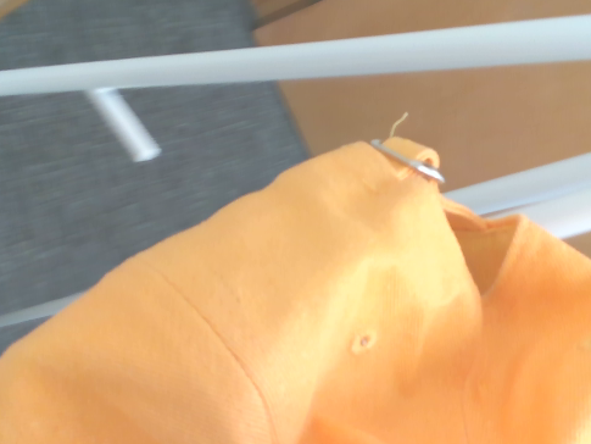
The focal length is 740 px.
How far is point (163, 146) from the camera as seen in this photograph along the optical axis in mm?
1762

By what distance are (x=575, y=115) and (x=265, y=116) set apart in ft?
2.691

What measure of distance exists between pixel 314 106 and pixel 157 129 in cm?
48.6

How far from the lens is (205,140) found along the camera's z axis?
6.130ft

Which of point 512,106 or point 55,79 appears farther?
point 512,106

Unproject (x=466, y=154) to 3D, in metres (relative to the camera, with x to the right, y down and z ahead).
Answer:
(0.418, -0.166, 1.808)

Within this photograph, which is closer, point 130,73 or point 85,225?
point 130,73

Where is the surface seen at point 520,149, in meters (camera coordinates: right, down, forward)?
(0.523, -0.168, 1.717)

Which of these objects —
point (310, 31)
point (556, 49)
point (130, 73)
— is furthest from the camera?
point (310, 31)

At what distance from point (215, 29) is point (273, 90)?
24.3 centimetres

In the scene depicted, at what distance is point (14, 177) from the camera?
4.758 feet

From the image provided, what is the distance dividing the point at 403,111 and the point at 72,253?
87.8 centimetres

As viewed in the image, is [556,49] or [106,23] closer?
[556,49]

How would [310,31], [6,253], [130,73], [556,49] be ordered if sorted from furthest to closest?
[310,31]
[6,253]
[130,73]
[556,49]

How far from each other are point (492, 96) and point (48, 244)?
1033 mm

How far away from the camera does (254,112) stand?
201.7cm

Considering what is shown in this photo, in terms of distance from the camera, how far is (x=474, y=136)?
1.779 meters

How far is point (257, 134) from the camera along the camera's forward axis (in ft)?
6.630

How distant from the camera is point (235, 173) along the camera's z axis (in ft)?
6.365

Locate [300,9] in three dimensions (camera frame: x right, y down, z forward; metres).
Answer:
(0.013, -0.561, 1.974)

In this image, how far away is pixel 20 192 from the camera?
1.455 m

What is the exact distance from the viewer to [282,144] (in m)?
2.092

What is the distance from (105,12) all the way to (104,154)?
1.059 feet
